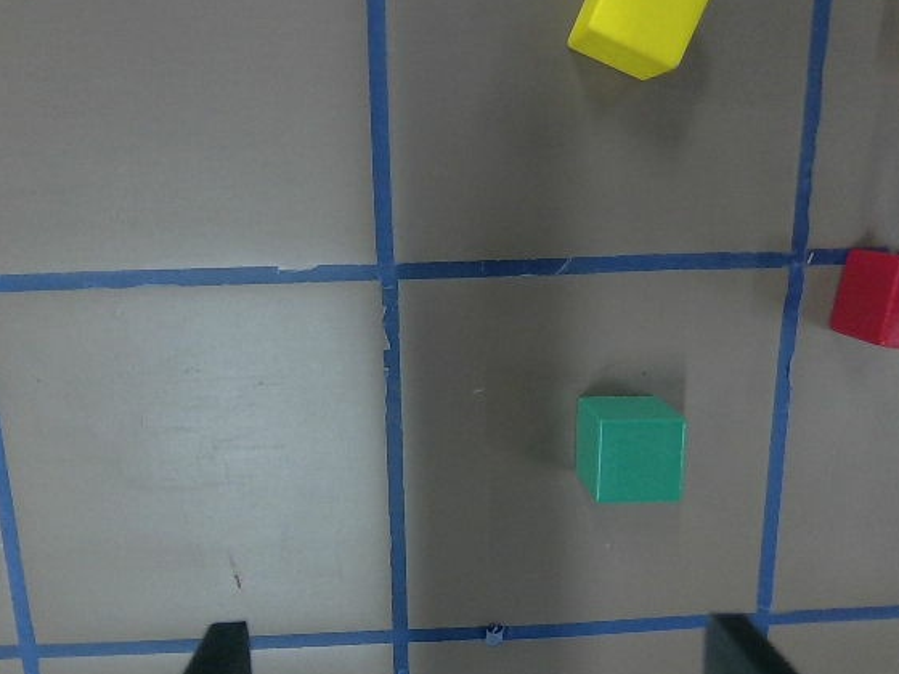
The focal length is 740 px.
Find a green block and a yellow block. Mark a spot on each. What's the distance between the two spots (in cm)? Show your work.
Green block: at (630, 446), depth ≈ 41.2 cm
Yellow block: at (644, 20), depth ≈ 36.0 cm
Gap in the image plane ≈ 21.3 cm
Depth gap = 41.2 - 36.0 = 5.2 cm
Total distance = √(gap in the image plane² + depth gap²) = √(21.3² + 5.2²) = 21.9 cm
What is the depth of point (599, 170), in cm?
42.5
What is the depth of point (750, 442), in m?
0.467
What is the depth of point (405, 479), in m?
0.465
